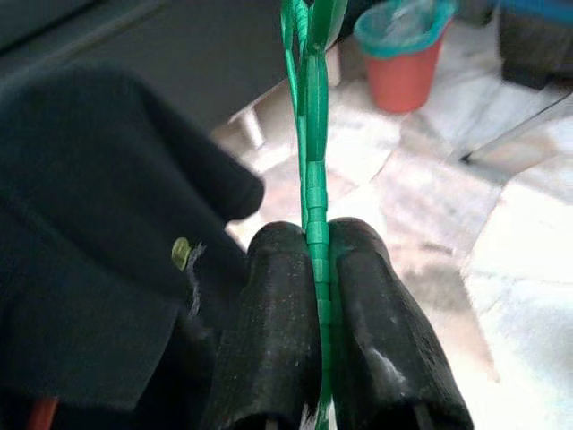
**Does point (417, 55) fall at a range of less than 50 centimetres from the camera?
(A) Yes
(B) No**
B

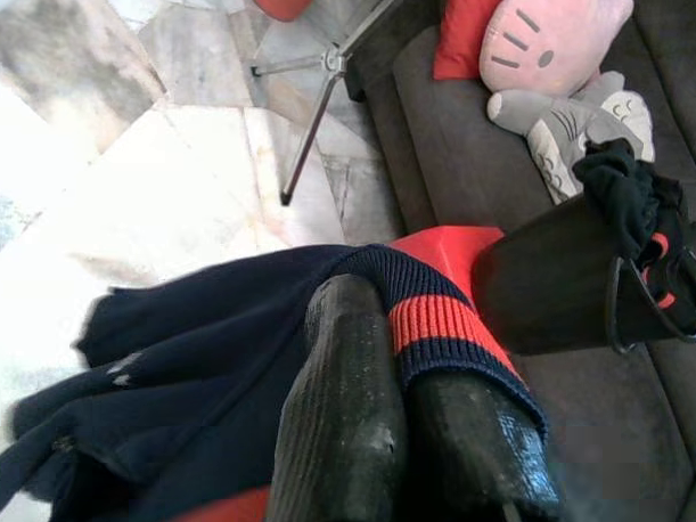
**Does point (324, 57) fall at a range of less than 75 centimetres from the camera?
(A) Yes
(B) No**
B

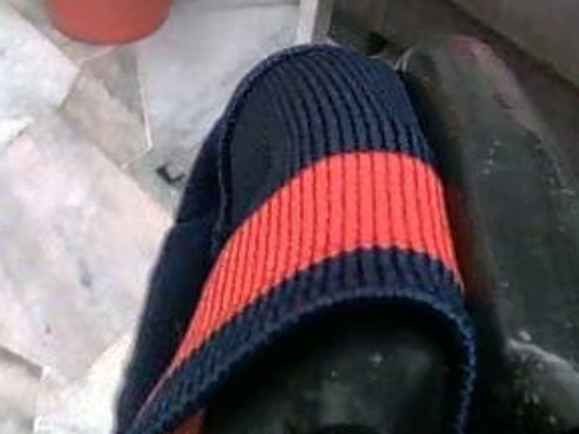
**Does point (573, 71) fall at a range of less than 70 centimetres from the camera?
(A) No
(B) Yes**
A

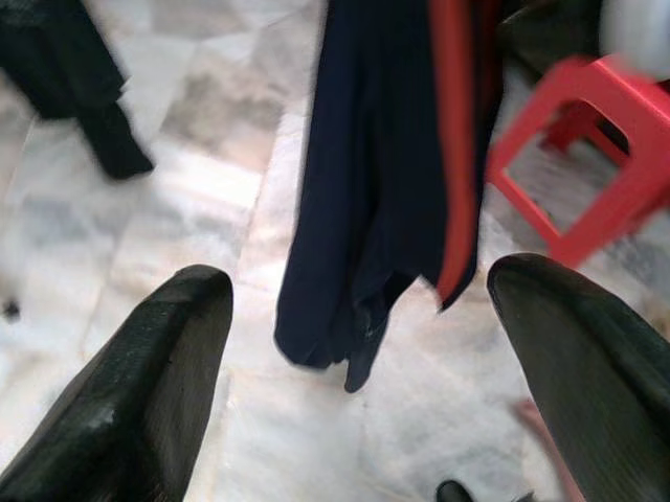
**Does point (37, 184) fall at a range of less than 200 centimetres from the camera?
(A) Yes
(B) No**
A

